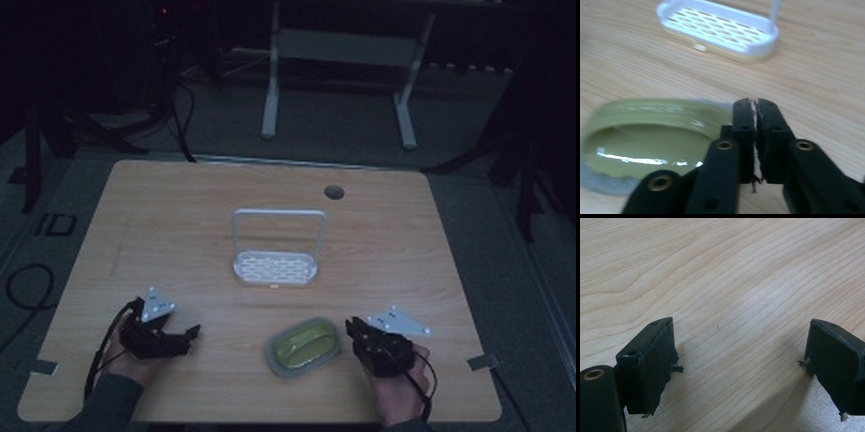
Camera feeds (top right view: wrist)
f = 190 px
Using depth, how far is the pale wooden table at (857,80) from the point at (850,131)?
72 mm.
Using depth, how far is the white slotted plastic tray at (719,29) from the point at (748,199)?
206 mm.
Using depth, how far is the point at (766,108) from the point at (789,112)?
102 mm.
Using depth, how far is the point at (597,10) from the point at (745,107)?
345 mm.
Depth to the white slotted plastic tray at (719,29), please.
255 mm.
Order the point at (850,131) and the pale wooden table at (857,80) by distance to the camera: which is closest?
The point at (850,131).
